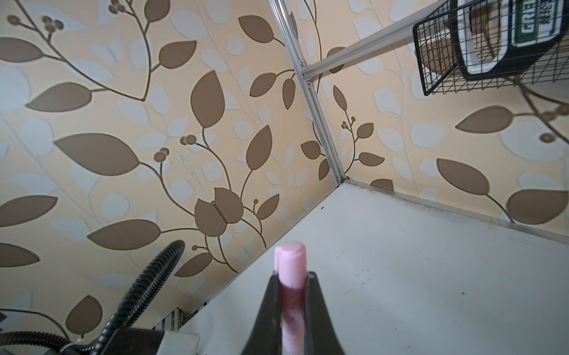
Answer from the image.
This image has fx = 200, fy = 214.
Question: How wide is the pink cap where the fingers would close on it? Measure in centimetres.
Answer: 1.4

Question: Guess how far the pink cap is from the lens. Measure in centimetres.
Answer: 8.2

